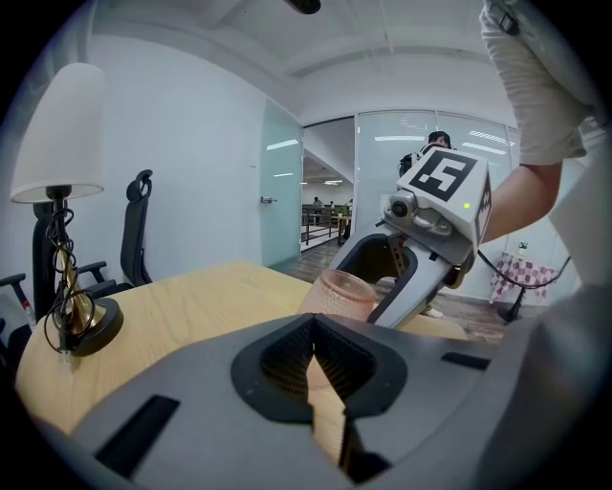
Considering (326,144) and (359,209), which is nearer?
(359,209)

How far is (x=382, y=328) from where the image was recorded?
0.074 m

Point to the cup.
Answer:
(338,291)

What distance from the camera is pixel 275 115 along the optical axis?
5.007 ft

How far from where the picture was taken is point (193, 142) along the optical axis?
878mm

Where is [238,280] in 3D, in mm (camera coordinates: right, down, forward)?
(-169, 87, 321)

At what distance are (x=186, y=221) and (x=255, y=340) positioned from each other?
1391 mm

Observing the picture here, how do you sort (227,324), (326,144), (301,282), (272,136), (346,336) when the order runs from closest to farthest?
(346,336) < (227,324) < (301,282) < (272,136) < (326,144)

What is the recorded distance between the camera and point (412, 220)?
0.399ft

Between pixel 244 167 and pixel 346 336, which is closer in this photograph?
pixel 346 336

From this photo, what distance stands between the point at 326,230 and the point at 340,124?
2949 millimetres

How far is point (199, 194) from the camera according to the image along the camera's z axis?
1.051 metres

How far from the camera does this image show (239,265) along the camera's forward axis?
1.341ft

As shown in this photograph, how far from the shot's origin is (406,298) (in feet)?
0.320

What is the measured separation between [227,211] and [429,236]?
156.0 cm

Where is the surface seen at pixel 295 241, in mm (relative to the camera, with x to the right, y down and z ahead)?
(-213, -51, 2389)

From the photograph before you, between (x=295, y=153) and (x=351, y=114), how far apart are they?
1.031m

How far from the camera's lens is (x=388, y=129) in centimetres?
143.5
